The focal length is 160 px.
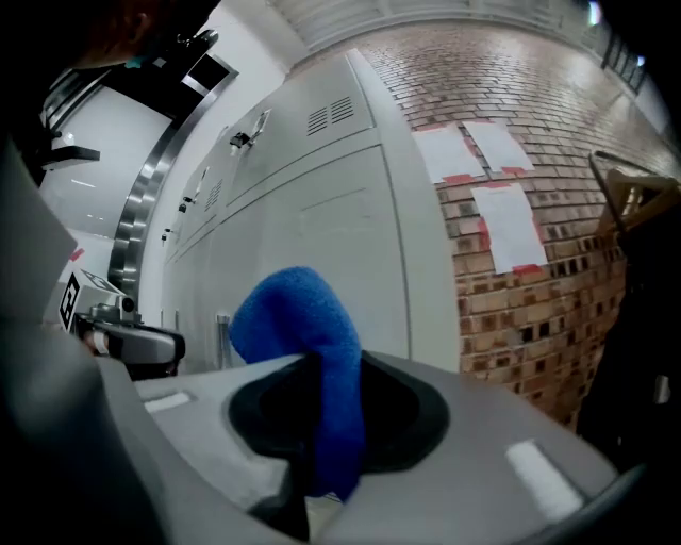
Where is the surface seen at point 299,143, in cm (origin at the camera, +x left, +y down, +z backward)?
(5.7, -17.1, -17.7)

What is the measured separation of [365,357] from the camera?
9.2cm

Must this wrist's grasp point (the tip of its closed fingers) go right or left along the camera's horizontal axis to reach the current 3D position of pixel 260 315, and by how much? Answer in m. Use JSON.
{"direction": "left", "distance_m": 0.049}

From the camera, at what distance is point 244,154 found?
0.253m

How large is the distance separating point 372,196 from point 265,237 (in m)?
0.123

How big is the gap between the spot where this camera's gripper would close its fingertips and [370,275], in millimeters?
58

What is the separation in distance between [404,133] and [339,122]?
88 mm

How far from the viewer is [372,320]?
10.8 cm

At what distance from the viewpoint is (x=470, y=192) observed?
96 mm

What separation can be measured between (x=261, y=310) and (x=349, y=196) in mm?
114

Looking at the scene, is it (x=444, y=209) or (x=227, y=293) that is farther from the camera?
(x=227, y=293)

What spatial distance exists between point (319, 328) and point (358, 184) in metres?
0.119

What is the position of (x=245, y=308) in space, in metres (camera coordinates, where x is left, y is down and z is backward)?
(0.069, 0.026, -0.103)

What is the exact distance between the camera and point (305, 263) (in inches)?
5.48

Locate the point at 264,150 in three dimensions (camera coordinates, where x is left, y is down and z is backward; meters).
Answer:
(0.130, -0.202, -0.216)

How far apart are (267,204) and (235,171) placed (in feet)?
0.584

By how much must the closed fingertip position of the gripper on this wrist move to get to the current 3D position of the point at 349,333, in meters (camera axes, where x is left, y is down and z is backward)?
(-0.012, -0.014, 0.009)

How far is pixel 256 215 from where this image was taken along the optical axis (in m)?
0.185

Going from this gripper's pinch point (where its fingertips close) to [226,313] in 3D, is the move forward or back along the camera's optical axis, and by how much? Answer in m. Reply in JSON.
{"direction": "forward", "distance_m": 0.080}

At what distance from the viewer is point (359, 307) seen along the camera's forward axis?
4.48 inches

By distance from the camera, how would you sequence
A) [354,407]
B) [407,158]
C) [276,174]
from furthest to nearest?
[276,174]
[407,158]
[354,407]

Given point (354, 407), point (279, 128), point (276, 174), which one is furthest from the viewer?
point (279, 128)

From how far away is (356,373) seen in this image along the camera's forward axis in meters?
0.090

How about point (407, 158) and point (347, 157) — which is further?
point (347, 157)

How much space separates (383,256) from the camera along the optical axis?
0.112 m

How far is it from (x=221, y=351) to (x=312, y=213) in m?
0.225

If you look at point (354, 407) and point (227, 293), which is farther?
point (227, 293)
